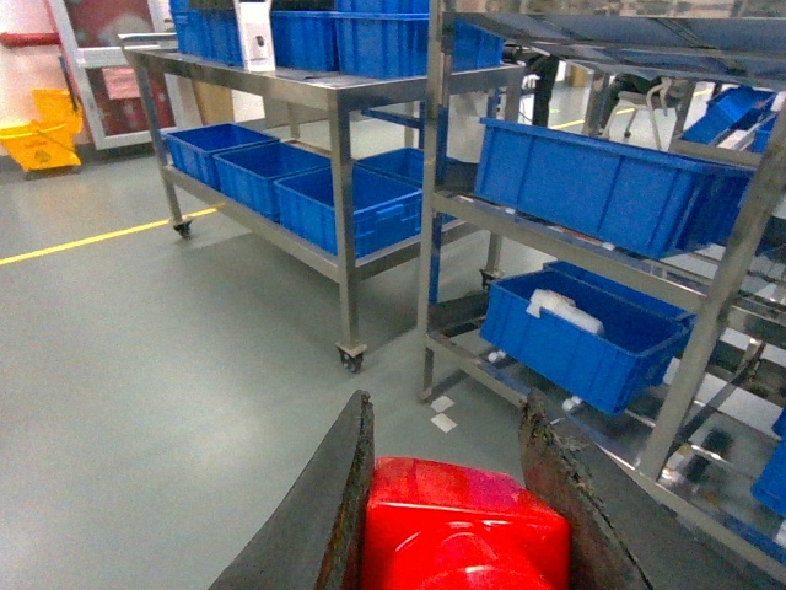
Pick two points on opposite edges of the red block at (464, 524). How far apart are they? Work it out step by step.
Actual size ≈ 2.8 cm
Edge pixels: (366, 522), (569, 528)
Apparent size = √((569 - 366)² + (528 - 522)²) = 203 px
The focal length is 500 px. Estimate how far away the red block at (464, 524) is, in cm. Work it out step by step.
Distance from the camera = focal length · actual size / apparent size = 500 · 2.8 / 203 = 6.9 cm
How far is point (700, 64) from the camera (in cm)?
102.6
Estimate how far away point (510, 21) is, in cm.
96.7
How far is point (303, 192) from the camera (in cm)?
181.7
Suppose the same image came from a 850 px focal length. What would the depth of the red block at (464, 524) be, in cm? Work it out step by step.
Distance from the camera = focal length · actual size / apparent size = 850 · 2.8 / 203 = 11.7 cm
